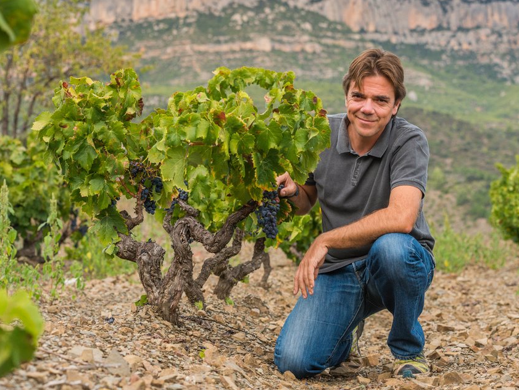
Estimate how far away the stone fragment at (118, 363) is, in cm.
258.2
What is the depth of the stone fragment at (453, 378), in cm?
335.2
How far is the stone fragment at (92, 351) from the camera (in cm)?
262.5
